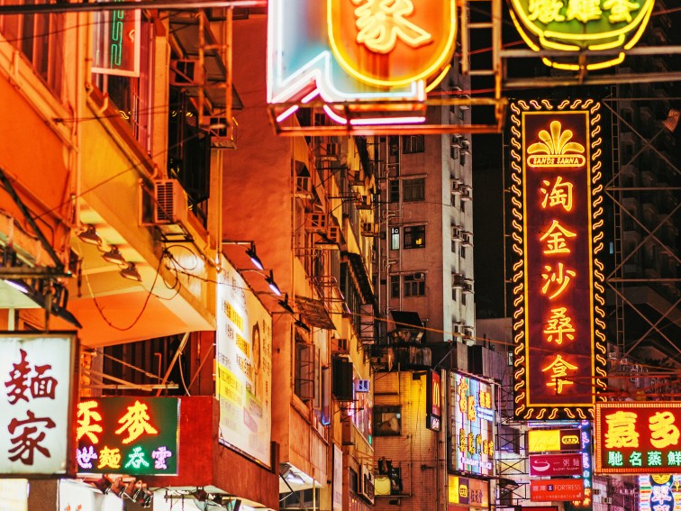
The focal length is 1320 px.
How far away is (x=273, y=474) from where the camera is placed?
2201 cm

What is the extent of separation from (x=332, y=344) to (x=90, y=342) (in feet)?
60.7

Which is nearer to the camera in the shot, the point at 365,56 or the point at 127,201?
the point at 365,56

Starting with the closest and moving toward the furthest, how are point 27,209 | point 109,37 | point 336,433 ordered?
point 27,209 < point 109,37 < point 336,433

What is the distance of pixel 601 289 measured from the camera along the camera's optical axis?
82.6ft

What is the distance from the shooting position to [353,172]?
3756 cm

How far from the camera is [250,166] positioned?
27582 mm

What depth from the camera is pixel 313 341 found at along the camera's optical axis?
2857cm

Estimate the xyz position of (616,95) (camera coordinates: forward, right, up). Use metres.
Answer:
(78.14, 16.39, 9.47)

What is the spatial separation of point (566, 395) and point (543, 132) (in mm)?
5223

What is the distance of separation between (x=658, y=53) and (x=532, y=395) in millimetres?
16982

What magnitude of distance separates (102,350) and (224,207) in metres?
10.9

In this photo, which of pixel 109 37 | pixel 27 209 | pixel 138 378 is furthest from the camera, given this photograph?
pixel 138 378

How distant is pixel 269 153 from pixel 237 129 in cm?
83

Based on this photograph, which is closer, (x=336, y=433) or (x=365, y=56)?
(x=365, y=56)

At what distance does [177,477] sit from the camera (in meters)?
14.6

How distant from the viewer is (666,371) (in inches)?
860

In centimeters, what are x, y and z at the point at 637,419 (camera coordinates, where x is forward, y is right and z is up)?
(1970, 446, -246)

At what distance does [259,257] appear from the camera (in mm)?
27086

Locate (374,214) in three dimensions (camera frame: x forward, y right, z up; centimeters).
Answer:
(5043, 129, 158)

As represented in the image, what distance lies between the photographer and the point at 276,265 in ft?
88.7

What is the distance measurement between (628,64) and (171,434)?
2712 inches

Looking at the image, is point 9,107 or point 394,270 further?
point 394,270
